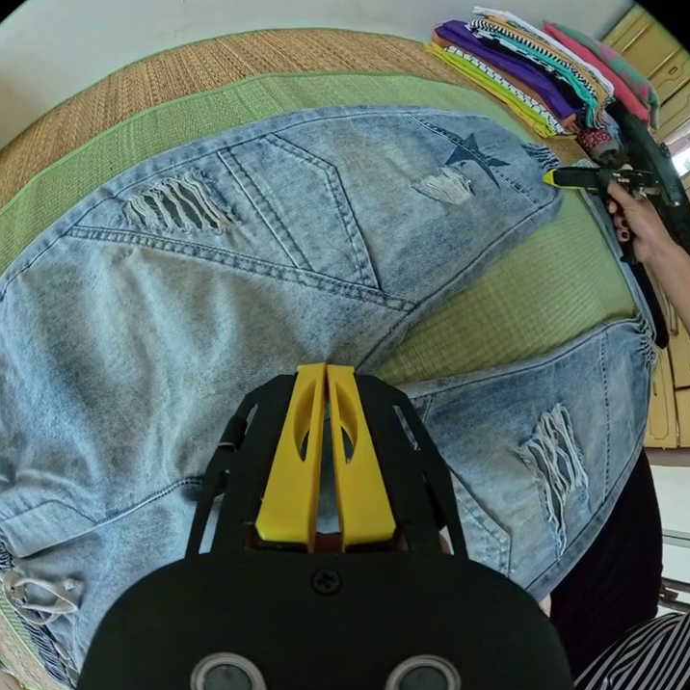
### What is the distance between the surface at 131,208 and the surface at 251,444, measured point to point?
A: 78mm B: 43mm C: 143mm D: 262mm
D

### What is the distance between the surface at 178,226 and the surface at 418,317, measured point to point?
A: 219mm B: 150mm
A

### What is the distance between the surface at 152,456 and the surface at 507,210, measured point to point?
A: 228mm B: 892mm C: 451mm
C

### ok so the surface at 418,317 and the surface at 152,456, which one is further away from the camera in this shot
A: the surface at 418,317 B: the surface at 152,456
A

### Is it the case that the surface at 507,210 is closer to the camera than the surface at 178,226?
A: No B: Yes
A

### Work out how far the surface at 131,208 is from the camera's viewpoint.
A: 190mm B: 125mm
A

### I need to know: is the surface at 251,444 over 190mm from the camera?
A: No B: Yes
A

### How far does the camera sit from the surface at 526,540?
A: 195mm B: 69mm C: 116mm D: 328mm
A

